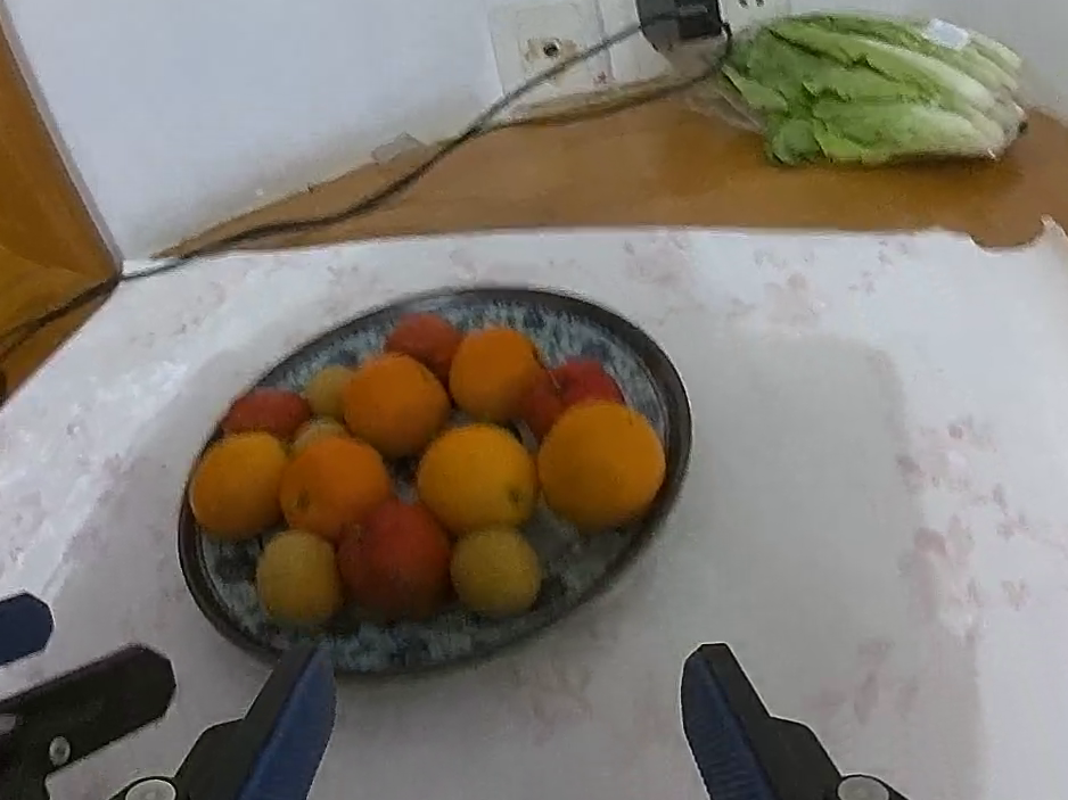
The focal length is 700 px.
What width must the gripper clear to close on the small yellowish round fruit seen at (494, 572)? I need it in m.

0.022

Find the distance between the dark blue patterned oval plate seen at (564, 326) and the small yellowish round fruit seen at (494, 572). I need it in m.

0.123

I need to know which of the round orange fruit seen at (235, 485) and the small yellowish round fruit seen at (494, 572) is farther from the camera.

round orange fruit

